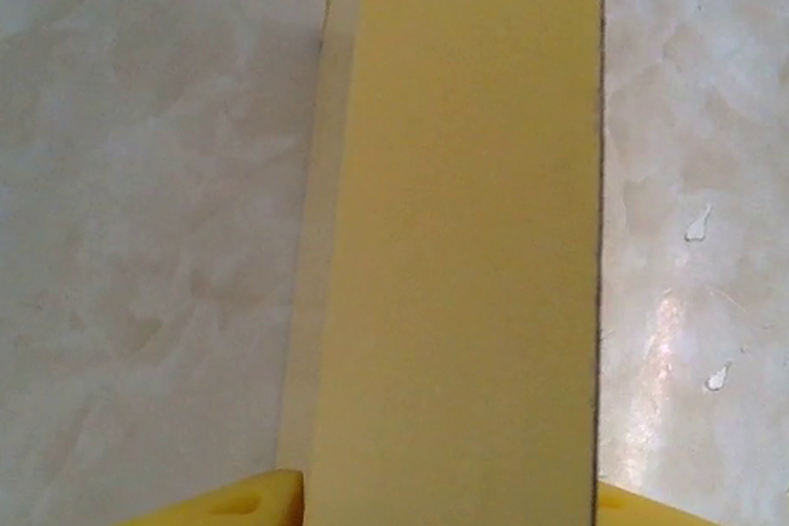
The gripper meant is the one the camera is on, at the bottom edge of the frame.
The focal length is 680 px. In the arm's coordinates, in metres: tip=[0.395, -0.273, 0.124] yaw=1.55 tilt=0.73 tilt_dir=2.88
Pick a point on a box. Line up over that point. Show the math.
Box: pixel (458, 185)
Where the gripper would land: (409, 505)
Error right in the image: about -0.005 m (measured parallel to the ground, though from here the point appears right of the landing spot)
Error up in the image: about 0.032 m
Image right, in the arm's axes = (cos(yaw), sin(yaw)) = (cos(1.55), sin(1.55)) = (0.021, 1.000)
Image up, in the arm's axes = (-sin(yaw), cos(yaw)) = (-1.000, 0.021)
Move = error right * image right + error up * image up = -0.005 * (0.021, 1.000) + 0.032 * (-1.000, 0.021) = (-0.032, -0.004) m
New position = tip + move = (0.395, -0.273) + (-0.032, -0.004) = (0.363, -0.277) m
Distance to move = sqrt((-0.032)^2 + (-0.004)^2) = 0.032 m
Lined up before the move (within 0.02 m)? 0.032 >= 0.02, so no
